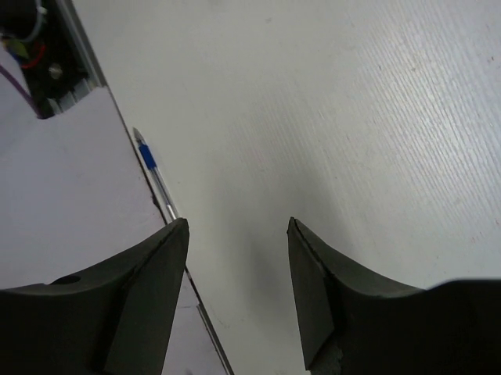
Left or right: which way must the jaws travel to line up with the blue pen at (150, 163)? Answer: Left
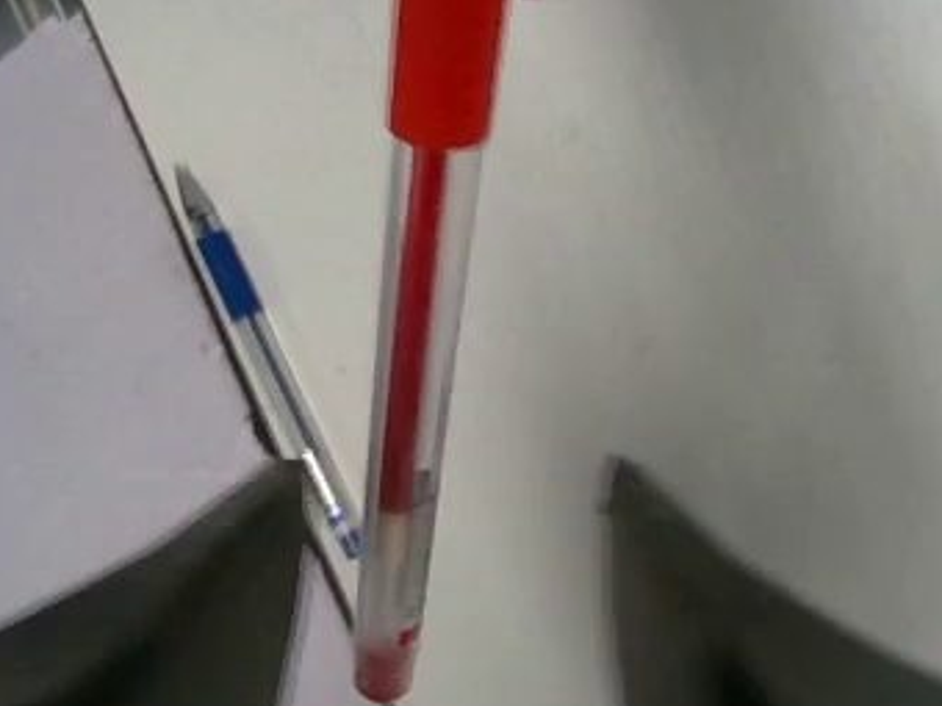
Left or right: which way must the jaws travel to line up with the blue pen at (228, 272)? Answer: Left
